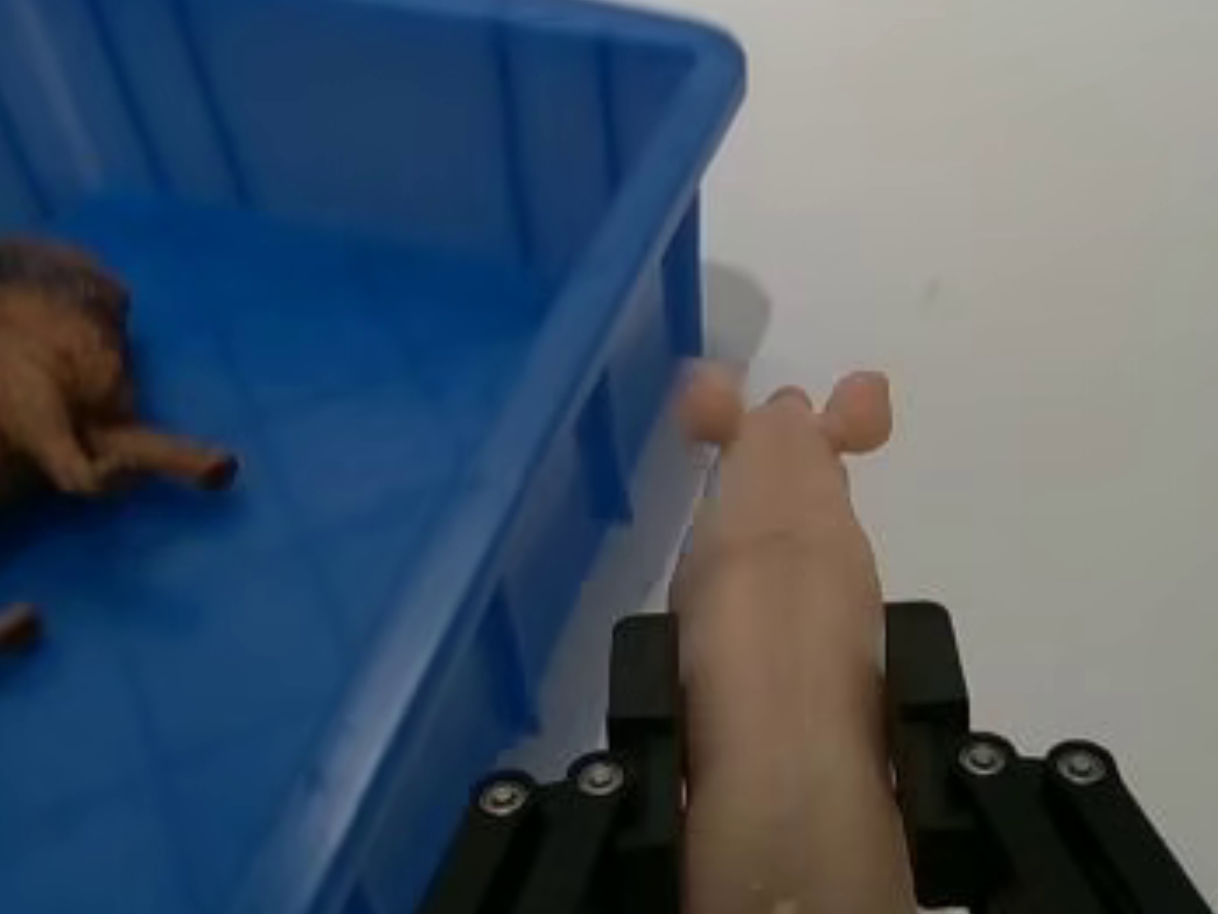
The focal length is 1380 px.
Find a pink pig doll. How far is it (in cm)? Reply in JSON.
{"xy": [782, 551], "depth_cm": 17.3}
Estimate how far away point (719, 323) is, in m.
0.32
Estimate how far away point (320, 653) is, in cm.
25.4
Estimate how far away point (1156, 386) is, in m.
0.31
